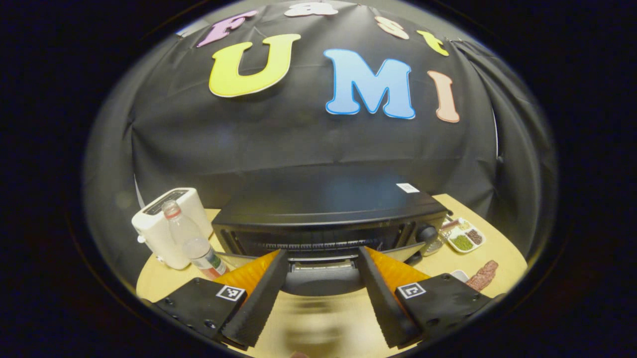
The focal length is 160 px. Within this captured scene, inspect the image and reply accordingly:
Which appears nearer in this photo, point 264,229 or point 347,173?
point 264,229

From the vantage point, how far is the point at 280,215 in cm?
19.3

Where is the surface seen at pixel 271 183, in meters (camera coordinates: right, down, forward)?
(-0.098, 0.001, 0.315)

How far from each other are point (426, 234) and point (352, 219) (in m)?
0.131

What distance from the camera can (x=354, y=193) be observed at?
25.5 cm

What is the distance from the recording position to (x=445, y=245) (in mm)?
305

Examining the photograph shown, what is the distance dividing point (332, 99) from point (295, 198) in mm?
396

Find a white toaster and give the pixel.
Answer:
(162, 226)

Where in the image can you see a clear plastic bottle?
[194, 243]

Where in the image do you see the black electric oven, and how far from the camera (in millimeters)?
[331, 219], 183 millimeters

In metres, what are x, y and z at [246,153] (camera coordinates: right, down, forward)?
(-0.239, -0.109, 0.478)

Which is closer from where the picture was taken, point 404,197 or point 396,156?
point 404,197

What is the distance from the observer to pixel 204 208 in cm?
55.2

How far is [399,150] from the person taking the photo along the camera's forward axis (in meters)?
0.526

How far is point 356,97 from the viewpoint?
1.467ft

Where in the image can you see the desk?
(497,248)

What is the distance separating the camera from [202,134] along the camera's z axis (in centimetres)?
42.3

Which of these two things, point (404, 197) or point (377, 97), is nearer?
point (404, 197)

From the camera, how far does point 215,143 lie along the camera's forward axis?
0.446 meters

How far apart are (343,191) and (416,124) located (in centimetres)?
48.9

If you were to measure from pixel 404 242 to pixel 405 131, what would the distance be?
474mm
